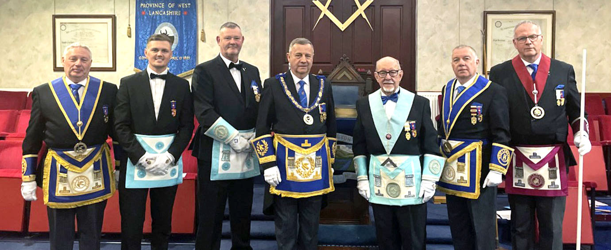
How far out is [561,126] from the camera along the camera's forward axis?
94.9 inches

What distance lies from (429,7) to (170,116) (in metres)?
5.22

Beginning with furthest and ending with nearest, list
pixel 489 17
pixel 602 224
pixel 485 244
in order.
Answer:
pixel 489 17 > pixel 602 224 > pixel 485 244

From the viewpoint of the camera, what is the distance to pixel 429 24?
6.61 metres

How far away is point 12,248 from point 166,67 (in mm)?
2083

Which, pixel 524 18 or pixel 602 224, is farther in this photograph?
pixel 524 18

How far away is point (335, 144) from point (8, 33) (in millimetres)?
6816

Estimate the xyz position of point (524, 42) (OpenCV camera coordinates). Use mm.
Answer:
(1274, -479, 2459)

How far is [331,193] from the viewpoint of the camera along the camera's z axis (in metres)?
3.46

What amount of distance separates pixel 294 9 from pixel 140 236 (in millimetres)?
4929

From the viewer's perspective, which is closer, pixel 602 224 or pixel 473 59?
pixel 473 59

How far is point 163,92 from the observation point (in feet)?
8.29

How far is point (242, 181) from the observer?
106 inches

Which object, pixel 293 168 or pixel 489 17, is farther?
pixel 489 17

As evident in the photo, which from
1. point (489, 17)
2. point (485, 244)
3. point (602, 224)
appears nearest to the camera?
point (485, 244)

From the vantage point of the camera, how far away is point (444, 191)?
2.50m

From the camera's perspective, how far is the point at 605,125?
202 inches

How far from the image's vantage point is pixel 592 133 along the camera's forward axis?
196 inches

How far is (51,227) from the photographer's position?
2434 millimetres

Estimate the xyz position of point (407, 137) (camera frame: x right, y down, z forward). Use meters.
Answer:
(0.57, 0.07, 2.38)

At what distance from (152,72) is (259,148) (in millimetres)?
806

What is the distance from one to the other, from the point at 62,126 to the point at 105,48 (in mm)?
4957

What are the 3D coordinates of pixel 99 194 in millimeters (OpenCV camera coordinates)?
(-1190, 401, 2451)
